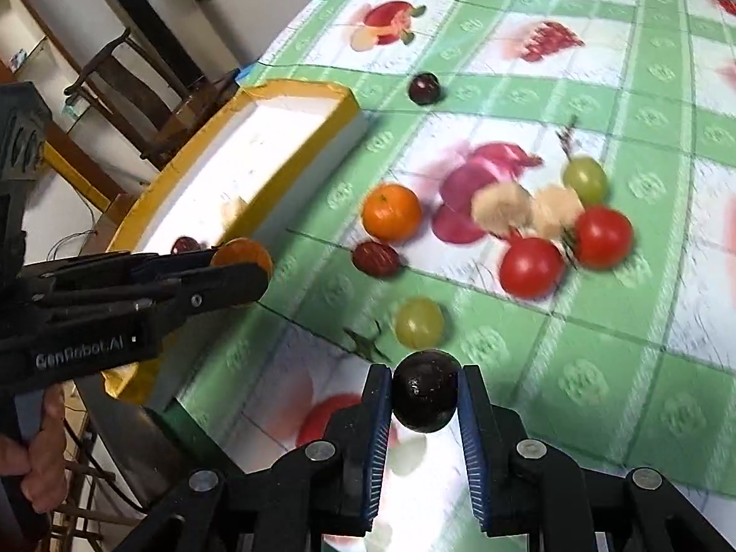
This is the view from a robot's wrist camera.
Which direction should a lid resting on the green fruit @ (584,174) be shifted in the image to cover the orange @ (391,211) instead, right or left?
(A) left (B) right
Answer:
(A)
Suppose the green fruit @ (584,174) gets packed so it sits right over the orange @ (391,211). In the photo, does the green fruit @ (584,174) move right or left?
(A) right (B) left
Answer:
(B)
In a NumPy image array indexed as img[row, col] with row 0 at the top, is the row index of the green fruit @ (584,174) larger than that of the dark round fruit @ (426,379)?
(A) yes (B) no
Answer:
(B)
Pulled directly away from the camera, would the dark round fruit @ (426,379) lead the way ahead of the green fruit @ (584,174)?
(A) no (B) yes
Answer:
(A)
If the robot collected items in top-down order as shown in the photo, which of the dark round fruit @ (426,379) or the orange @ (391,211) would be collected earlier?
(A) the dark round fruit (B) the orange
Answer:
(B)
